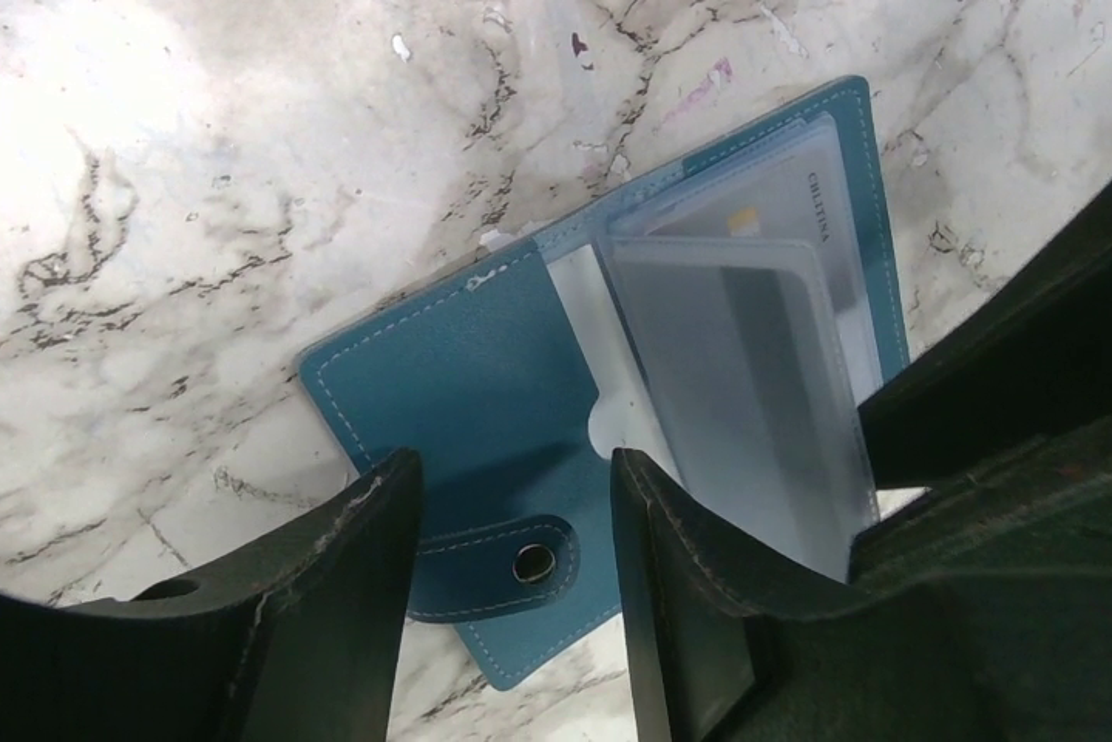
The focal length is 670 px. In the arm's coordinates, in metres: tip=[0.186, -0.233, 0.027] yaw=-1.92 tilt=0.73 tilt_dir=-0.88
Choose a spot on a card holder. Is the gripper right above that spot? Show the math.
Card holder: at (488, 374)
Where the gripper would land: (499, 446)
Error right in the picture ≈ -0.002 m
Error up in the picture ≈ 0.017 m
Picture right, in the arm's axes = (cos(yaw), sin(yaw)) = (cos(-1.92), sin(-1.92)) = (-0.342, -0.940)
Picture up, in the arm's axes = (-sin(yaw), cos(yaw)) = (0.940, -0.342)
Move = error right × picture right + error up × picture up = -0.002 × (-0.342, -0.940) + 0.017 × (0.940, -0.342) = (0.017, -0.004) m
New position = tip + move = (0.186, -0.233) + (0.017, -0.004) = (0.203, -0.237) m
Length of the move = √(0.017² + (-0.004)²) = 0.017 m
Lined up (within 0.02 m)? 0.017 < 0.02, so yes
